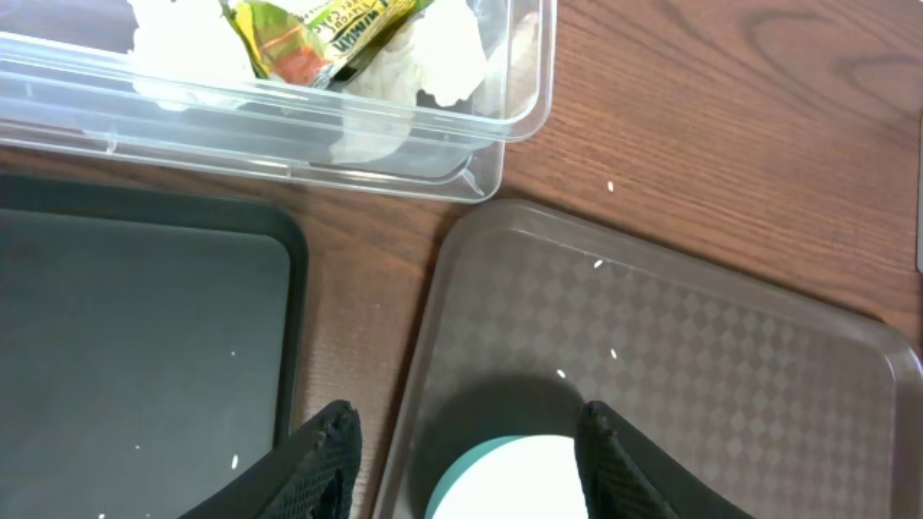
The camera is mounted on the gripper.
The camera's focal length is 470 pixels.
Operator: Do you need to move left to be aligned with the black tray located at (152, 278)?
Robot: yes
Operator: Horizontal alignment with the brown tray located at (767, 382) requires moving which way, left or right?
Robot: right
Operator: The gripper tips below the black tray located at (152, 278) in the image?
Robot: yes
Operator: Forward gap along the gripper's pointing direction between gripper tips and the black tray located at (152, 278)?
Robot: approx. 13.1 centimeters
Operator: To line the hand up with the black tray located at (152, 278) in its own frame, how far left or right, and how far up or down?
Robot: 15.4 centimeters left; 3.7 centimeters down
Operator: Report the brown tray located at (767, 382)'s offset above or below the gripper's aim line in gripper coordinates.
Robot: 15.6 centimeters down
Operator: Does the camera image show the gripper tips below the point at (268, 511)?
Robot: no
